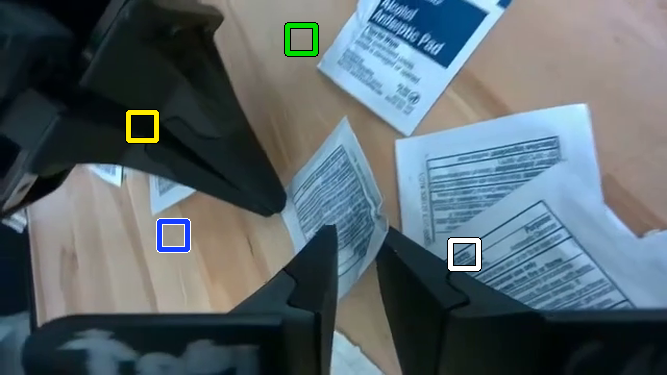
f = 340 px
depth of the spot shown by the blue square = 6.1 inches
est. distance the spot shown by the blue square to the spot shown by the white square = 5.0 inches
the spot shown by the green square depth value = 4.5 inches
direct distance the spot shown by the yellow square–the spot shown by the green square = 2.3 inches
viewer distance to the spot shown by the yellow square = 4.1 inches
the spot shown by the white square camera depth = 3.2 inches
